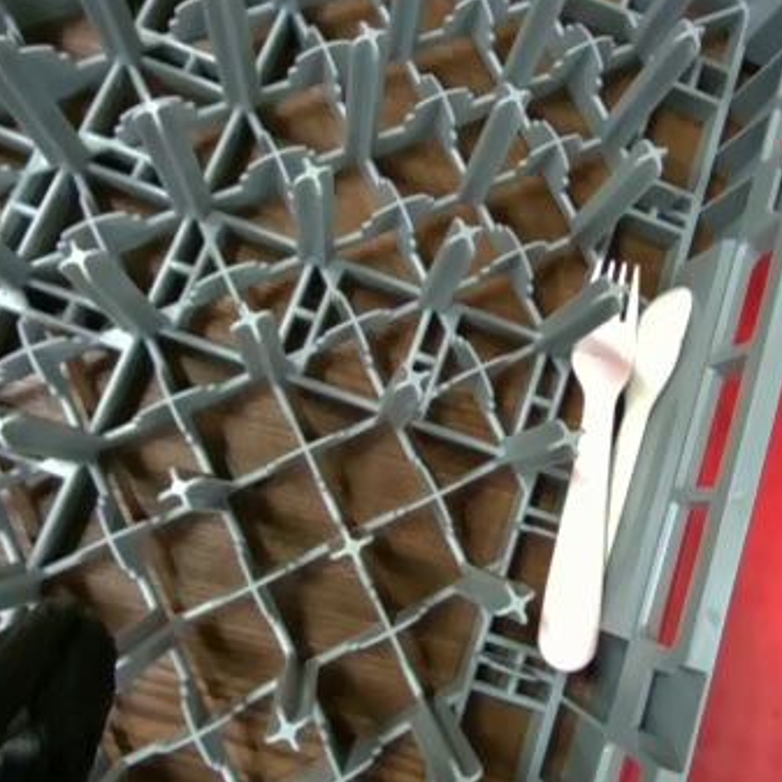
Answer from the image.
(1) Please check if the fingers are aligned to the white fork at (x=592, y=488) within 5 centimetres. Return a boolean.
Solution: false
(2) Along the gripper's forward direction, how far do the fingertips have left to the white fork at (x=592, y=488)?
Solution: That'd be 170 millimetres.
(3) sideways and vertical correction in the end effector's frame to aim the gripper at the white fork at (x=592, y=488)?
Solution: Move 47 millimetres right and 95 millimetres down.
